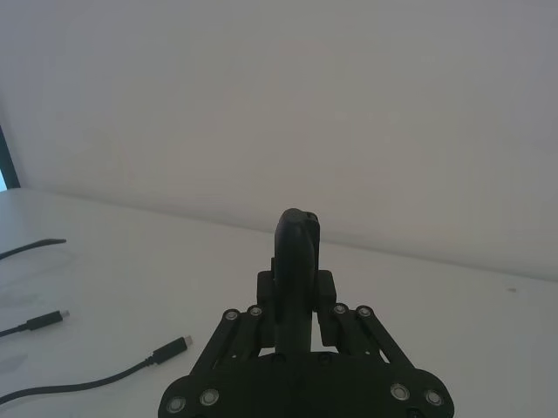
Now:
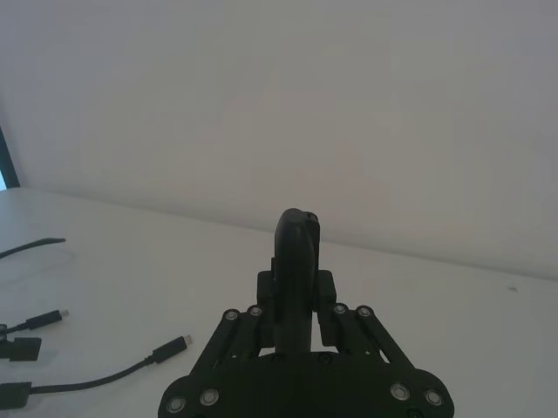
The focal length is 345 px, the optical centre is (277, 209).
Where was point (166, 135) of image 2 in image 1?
[165, 135]
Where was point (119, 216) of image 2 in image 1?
[118, 216]
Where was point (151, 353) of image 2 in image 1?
[151, 354]
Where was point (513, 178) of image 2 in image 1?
[511, 178]
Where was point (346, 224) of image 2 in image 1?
[346, 224]
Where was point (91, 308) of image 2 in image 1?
[91, 309]
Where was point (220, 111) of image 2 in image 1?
[219, 112]
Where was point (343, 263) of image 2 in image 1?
[343, 263]
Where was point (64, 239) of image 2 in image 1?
[65, 240]
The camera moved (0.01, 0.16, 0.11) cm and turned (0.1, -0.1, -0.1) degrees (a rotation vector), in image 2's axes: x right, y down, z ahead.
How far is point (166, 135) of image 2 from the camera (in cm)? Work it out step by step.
In image 1: (165, 135)
Lens distortion: small
With the camera's turn undone = (165, 135) rotated by (-0.1, 0.1, 0.1) degrees = (166, 135)
Shift in x = 166 - 166 = 0 px, too small to triangulate
Depth by eye ~ 52.9 cm
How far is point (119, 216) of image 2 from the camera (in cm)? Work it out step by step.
In image 1: (118, 216)
Lens distortion: small
With the camera's turn undone = (118, 216) rotated by (-0.1, 0.1, 0.1) degrees = (119, 216)
Shift in x = 119 - 119 = 0 px, too small to triangulate
Depth by eye ~ 54.3 cm
